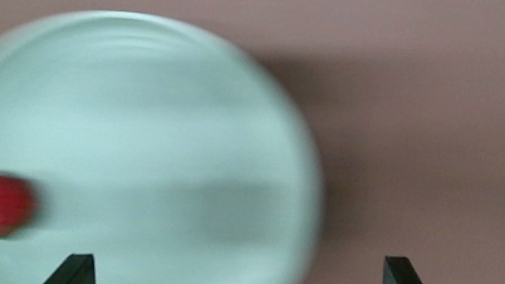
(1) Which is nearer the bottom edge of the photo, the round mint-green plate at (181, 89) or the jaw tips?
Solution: The jaw tips are closer to the bottom edge than the round mint-green plate at (181, 89).
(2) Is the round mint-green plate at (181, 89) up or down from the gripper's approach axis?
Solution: It's up.
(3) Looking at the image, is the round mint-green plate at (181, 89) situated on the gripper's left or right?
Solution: Left, I think.
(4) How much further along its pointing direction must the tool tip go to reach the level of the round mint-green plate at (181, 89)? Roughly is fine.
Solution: Still 11 cm.
